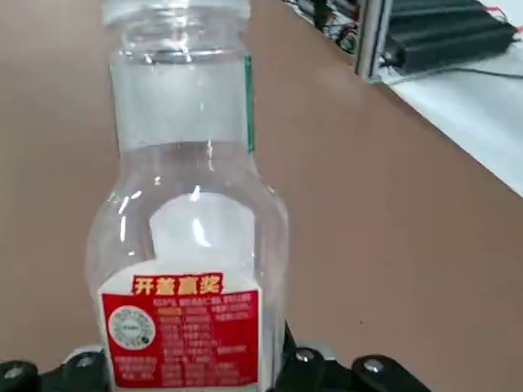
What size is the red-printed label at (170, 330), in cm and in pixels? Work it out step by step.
Physical span: about 3.9 cm
Edge pixels: (107, 333), (257, 328)
Apparent span = sqrt((257 - 107)^2 + (333 - 328)^2) = 150 px
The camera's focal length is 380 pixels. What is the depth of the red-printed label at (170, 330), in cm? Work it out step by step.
Distance = focal length * physical span / apparent span = 380 * 3.9 / 150 = 9.9 cm
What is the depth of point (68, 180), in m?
0.634
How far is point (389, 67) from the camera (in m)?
0.788
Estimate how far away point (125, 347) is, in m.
0.097
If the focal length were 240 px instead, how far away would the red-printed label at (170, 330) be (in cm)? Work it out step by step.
Distance = focal length * physical span / apparent span = 240 * 3.9 / 150 = 6.2 cm
